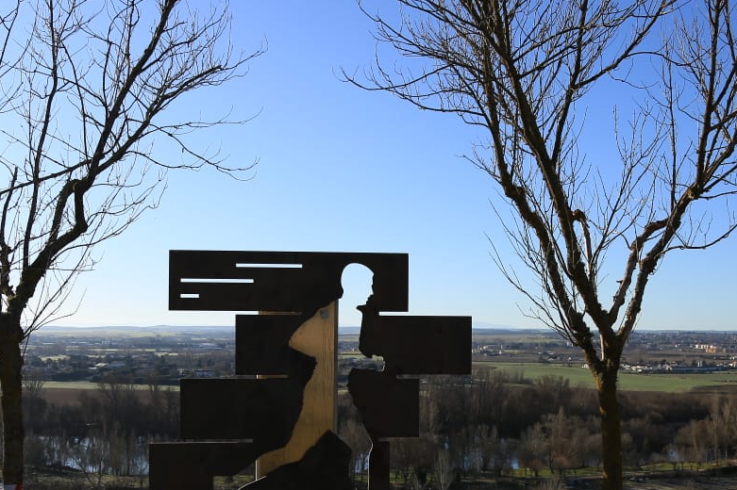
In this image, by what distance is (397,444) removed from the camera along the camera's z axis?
37.9 m

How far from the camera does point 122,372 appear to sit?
225 ft

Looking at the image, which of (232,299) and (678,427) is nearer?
(232,299)

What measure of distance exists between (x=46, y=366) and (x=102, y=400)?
5.43 m

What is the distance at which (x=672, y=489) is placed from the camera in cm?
4282

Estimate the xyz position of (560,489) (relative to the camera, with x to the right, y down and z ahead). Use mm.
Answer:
(9671, 12389, 41305)

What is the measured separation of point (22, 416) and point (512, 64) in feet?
10.7

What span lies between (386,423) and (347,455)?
0.42 metres

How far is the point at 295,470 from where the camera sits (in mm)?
6730

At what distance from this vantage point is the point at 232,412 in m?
6.60

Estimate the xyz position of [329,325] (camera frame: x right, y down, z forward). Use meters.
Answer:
(-0.33, 0.68, 6.94)

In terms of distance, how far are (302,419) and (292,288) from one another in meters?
1.09

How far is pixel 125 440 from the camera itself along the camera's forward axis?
44069 millimetres

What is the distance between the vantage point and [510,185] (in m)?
4.82

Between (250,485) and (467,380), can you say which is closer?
(250,485)

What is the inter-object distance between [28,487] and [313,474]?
77.2 feet

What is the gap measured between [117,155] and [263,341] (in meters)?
2.45

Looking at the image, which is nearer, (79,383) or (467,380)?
(467,380)

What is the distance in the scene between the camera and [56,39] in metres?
4.99

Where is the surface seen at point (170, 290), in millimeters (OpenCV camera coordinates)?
(-1614, 378, 6723)

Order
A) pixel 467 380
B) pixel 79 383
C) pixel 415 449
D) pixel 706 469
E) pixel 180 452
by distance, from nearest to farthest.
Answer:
pixel 180 452, pixel 415 449, pixel 706 469, pixel 467 380, pixel 79 383

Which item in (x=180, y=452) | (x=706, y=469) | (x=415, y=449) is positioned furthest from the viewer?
(x=706, y=469)

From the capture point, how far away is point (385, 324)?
691cm
